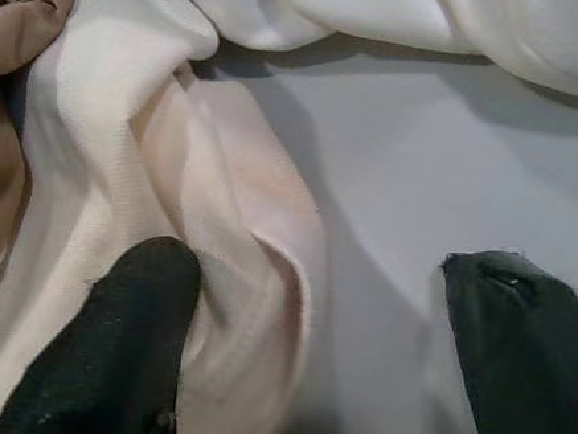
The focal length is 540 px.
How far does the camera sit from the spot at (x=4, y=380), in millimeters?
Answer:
It's about 114 mm away.
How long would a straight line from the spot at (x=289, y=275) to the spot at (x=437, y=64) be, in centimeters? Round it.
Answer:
They're about 6 cm apart.
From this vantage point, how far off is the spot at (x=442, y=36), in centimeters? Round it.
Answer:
Depth: 12 cm.
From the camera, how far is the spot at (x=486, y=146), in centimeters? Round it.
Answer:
The depth is 12 cm.
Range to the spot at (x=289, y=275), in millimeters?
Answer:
Depth: 104 mm.
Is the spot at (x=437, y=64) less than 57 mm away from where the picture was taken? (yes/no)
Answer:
No
